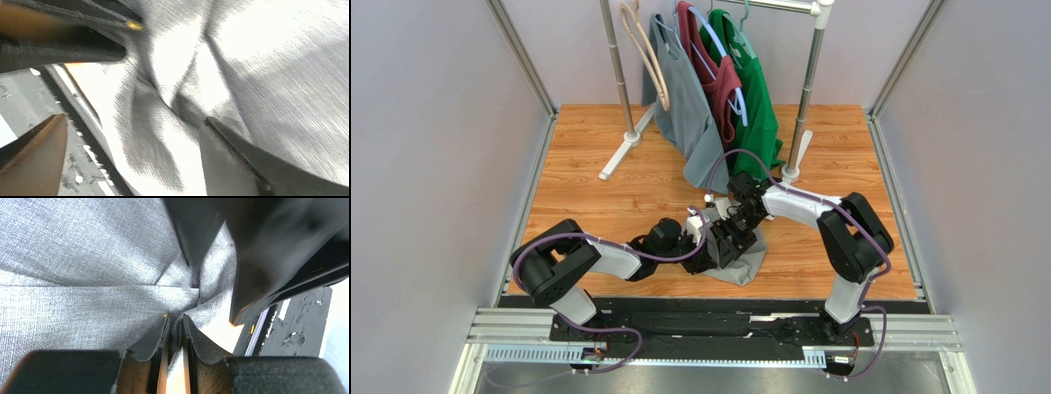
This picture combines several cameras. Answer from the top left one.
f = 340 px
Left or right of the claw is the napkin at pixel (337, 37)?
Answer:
right
